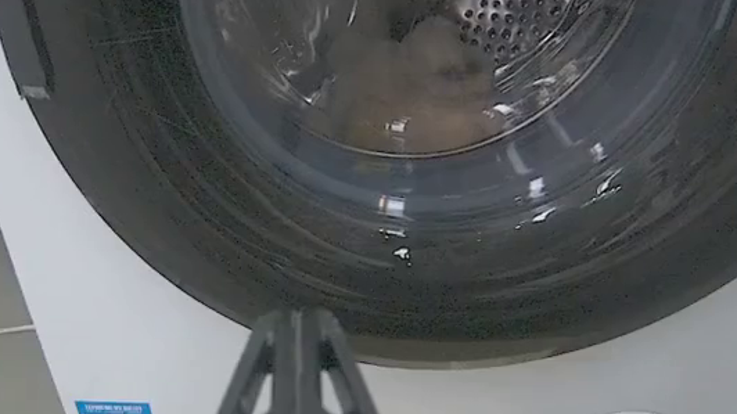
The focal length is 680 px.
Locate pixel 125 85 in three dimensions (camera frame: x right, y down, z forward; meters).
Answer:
(-0.145, -0.072, 0.403)

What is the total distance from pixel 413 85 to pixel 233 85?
0.120 m

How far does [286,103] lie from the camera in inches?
18.33

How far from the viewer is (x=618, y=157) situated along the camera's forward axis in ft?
1.479

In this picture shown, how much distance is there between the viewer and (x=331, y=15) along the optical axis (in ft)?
1.456

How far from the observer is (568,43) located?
456mm

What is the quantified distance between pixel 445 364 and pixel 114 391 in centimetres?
29.1

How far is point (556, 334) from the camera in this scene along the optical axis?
46.8 cm

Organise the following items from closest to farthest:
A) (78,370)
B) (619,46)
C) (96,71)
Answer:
(96,71) < (619,46) < (78,370)

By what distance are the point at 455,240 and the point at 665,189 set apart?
131 millimetres

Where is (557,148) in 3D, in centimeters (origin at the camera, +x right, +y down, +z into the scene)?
(12.7, -3.8, 48.0)

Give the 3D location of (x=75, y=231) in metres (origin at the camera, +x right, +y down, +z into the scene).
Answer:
(-0.213, 0.018, 0.477)

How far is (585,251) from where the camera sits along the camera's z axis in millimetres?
447

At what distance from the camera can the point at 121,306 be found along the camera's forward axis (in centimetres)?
51.3

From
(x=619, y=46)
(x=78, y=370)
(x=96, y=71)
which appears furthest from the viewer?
(x=78, y=370)

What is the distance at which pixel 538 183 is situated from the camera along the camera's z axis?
1.566 feet

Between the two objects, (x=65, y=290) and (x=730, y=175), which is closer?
(x=730, y=175)

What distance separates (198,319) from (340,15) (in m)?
0.250

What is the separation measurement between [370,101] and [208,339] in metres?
0.227

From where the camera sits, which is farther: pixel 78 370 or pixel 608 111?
pixel 78 370

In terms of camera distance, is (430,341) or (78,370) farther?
(78,370)

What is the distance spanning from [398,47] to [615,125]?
0.149 metres

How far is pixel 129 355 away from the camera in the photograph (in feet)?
1.772
